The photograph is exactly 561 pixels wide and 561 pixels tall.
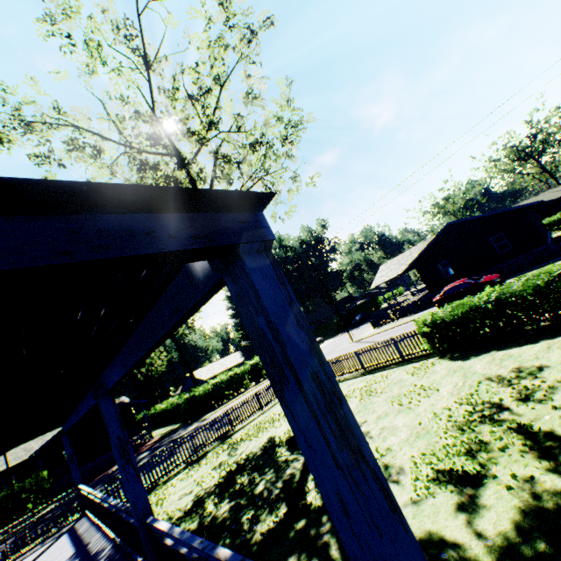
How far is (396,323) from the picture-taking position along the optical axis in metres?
28.1

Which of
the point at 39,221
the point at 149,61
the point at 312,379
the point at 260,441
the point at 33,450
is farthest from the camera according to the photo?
the point at 33,450

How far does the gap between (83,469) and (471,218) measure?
46145 millimetres

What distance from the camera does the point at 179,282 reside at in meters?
2.32

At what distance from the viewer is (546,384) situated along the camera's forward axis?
666 cm

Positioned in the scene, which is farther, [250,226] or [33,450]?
[33,450]

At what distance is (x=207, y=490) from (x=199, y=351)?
69.2m

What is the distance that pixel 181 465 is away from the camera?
49.8ft

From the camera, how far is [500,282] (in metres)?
20.2

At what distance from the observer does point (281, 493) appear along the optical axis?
7.61 m

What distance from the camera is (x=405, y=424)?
26.3 feet

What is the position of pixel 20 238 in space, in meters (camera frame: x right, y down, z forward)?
(-0.84, -0.13, 0.91)

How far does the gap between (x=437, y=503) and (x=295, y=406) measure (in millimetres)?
5379

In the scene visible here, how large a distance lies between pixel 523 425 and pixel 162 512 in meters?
11.8

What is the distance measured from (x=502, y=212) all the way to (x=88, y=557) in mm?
32868

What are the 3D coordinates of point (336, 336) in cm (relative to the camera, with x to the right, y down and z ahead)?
(1016, 1016, 5122)

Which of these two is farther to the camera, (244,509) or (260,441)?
(260,441)

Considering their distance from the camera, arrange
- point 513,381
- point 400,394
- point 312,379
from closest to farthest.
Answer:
1. point 312,379
2. point 513,381
3. point 400,394

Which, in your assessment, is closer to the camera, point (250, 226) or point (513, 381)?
point (250, 226)

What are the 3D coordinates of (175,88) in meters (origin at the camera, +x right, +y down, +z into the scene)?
(-5.54, -10.12, 14.83)

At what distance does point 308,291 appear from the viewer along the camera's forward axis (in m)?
78.8

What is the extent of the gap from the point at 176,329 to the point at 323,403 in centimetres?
186

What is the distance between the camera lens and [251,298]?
1527 mm
